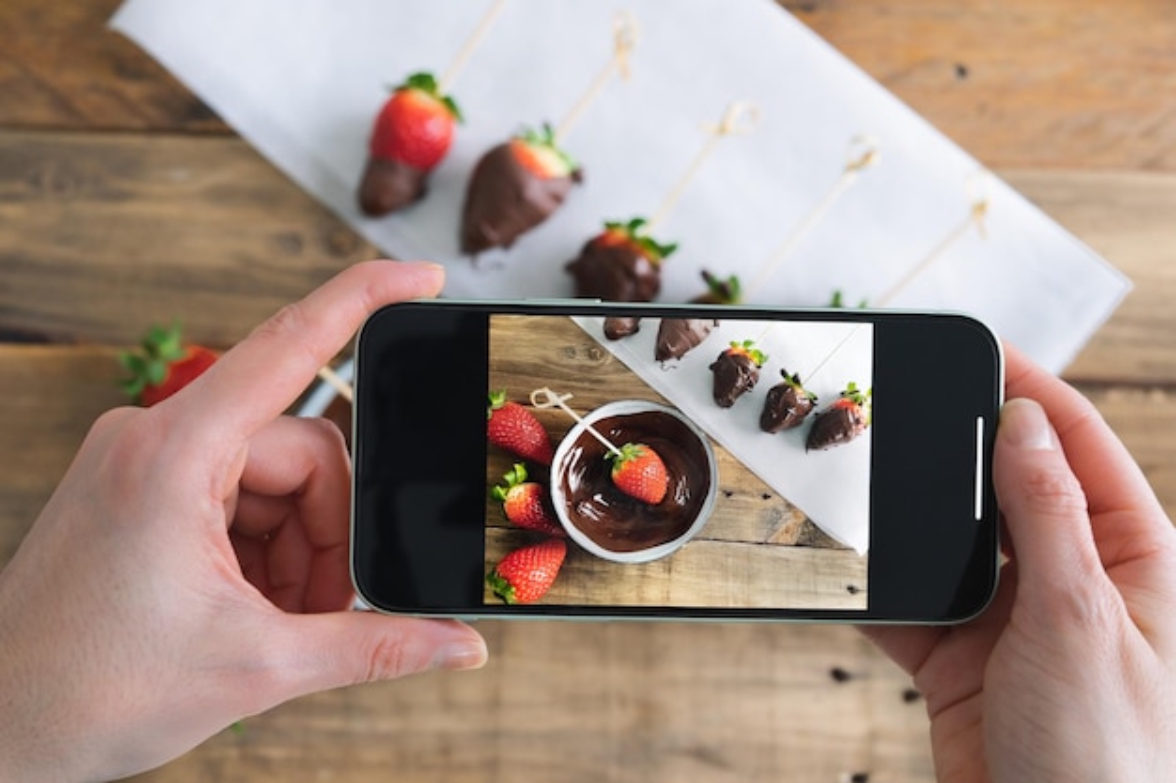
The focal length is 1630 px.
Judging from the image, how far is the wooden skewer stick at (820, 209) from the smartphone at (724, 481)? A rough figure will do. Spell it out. five inches
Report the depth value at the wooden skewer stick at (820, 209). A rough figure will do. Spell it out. twenty inches
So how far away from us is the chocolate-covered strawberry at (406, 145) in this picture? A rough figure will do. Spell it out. nineteen inches
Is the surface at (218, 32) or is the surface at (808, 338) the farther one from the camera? the surface at (218, 32)
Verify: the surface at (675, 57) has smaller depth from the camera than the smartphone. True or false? false
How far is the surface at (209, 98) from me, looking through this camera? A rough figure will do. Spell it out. nineteen inches
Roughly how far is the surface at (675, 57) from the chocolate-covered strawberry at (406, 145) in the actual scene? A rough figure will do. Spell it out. four inches
